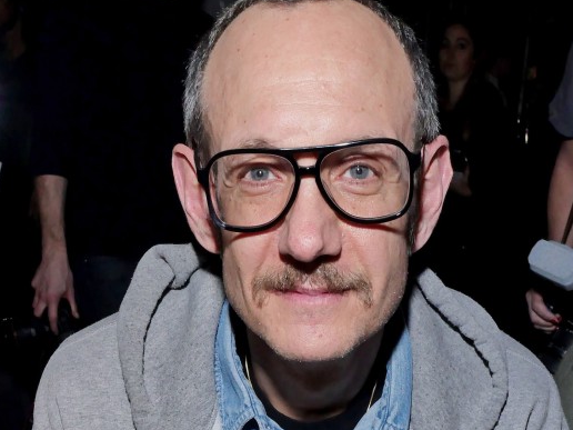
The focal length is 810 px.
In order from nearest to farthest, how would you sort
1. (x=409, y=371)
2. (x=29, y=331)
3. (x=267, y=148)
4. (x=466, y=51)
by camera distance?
(x=267, y=148) → (x=409, y=371) → (x=29, y=331) → (x=466, y=51)

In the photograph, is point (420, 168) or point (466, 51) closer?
point (420, 168)

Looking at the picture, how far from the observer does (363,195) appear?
1277mm

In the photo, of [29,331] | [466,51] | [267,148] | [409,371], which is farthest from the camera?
[466,51]

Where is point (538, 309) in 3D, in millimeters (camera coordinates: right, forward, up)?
(634, 2036, -238)

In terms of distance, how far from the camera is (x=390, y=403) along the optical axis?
145cm

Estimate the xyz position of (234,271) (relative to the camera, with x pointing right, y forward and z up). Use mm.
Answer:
(-83, 1308, -91)

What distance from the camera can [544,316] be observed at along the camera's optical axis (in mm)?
2013

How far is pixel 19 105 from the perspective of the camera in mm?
3812

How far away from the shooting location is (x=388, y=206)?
1293 mm

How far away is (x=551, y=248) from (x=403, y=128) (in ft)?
1.79

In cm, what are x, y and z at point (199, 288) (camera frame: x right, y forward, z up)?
(-17, 155, -14)

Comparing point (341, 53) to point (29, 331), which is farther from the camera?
point (29, 331)

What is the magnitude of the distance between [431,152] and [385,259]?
256mm

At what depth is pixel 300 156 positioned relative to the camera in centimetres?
123

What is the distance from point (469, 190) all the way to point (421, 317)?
253 cm

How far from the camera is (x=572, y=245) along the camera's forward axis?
2.45 meters

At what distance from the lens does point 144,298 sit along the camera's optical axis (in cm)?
145

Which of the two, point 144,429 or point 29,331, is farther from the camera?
point 29,331

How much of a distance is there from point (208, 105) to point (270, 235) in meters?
0.27

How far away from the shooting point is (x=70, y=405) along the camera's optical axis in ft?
4.48

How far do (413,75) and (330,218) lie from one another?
0.33 meters

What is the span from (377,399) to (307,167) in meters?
0.53
